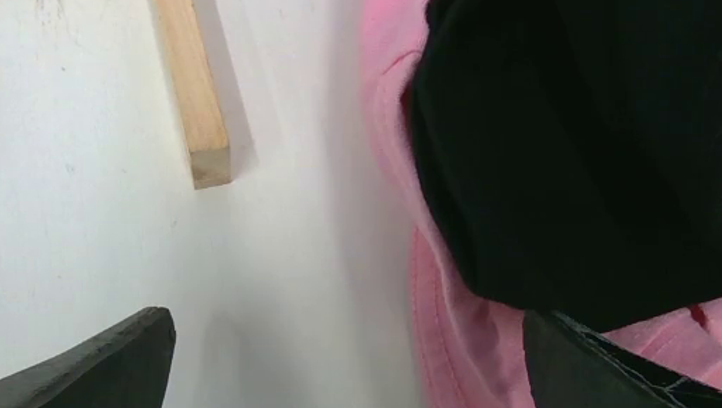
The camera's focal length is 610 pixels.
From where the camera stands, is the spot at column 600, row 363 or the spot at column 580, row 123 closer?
spot at column 600, row 363

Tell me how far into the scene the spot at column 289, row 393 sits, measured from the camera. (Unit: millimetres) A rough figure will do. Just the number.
176

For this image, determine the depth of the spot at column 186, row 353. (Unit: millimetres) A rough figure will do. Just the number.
176

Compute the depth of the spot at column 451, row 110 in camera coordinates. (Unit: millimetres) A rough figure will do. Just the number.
155

